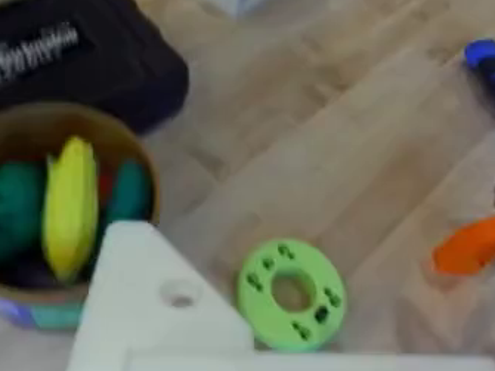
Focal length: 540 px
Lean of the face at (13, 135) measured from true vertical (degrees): 18 deg
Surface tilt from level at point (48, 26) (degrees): 1 deg
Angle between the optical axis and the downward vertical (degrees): 32 deg
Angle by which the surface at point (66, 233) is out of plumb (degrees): 55 deg
